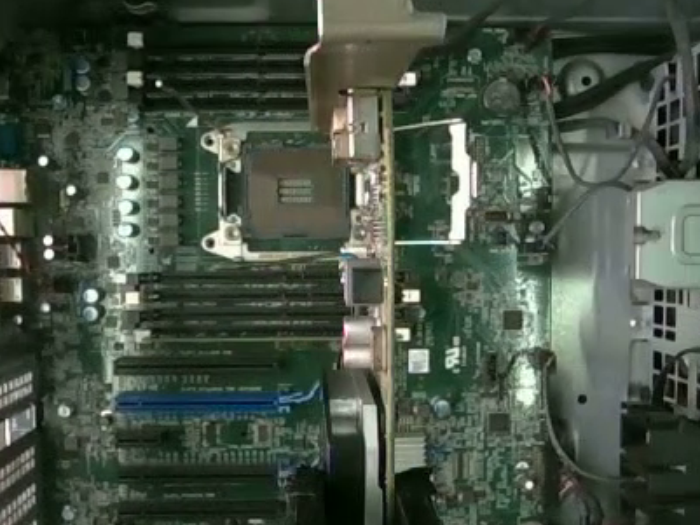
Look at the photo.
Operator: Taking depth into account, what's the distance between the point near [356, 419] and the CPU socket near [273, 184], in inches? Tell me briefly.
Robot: About 9.8 inches apart.
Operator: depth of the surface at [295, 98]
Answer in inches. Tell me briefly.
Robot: It's about 14.9 inches away.
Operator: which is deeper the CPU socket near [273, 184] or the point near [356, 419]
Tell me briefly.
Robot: That's the CPU socket.
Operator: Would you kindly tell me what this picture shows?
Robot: It shows the inside of an open computer, with a green motherboard, a CPU socket, memory and expansion slots, and a circuit board seen edge-on in the foreground.
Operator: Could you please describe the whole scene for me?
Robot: The view looks down into an open computer case with a green motherboard, where an uncovered CPU socket sits between two groups of black memory slots. Below these are several expansion slots, one of them bright blue, and a circuit board seen edge-on stands in front of the motherboard with a metal bracket at its top. On the right is the grey metal of the case, with cables and ventilation holes.
